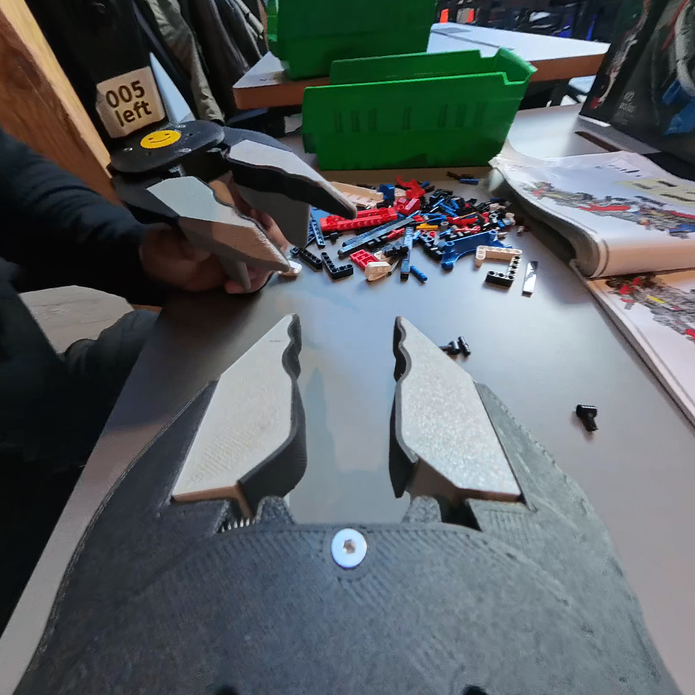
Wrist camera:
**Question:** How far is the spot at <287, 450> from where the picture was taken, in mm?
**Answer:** 71 mm

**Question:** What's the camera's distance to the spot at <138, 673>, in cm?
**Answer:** 3.8 cm

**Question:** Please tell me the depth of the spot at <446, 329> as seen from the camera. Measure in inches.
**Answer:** 9.2 in

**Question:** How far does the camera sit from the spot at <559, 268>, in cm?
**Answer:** 27.1 cm

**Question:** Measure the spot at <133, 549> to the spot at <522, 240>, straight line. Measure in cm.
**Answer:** 36.7 cm

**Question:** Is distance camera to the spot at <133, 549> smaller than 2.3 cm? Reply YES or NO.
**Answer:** NO

